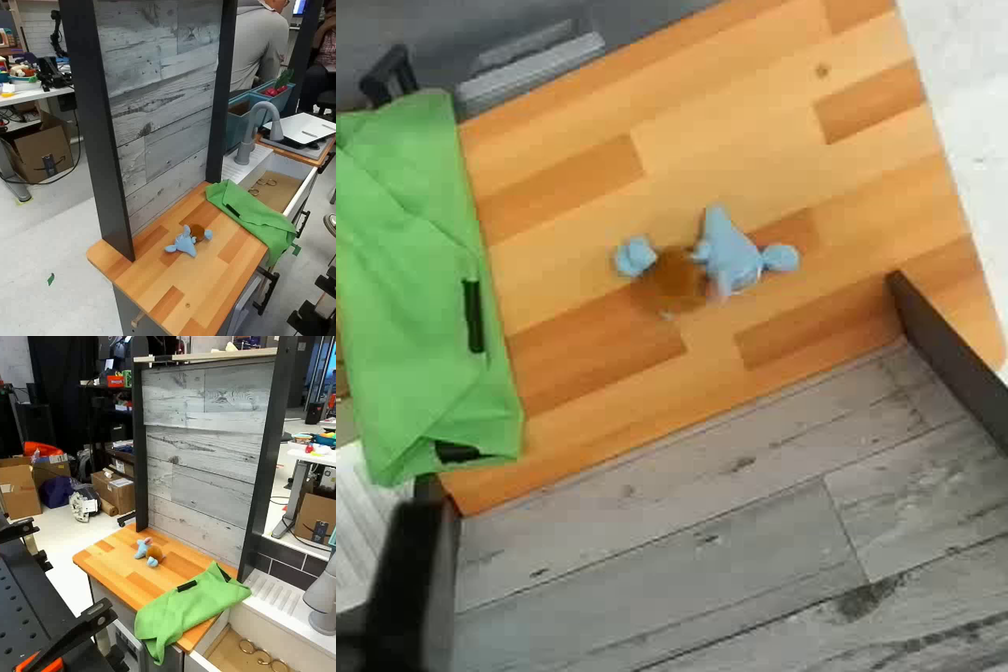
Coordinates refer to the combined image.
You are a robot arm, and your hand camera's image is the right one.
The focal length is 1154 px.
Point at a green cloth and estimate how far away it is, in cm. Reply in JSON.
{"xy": [405, 282], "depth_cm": 72.3}
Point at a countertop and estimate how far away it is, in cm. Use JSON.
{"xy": [738, 144], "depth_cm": 70.5}
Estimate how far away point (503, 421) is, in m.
0.766
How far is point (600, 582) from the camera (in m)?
0.691
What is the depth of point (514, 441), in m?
0.771
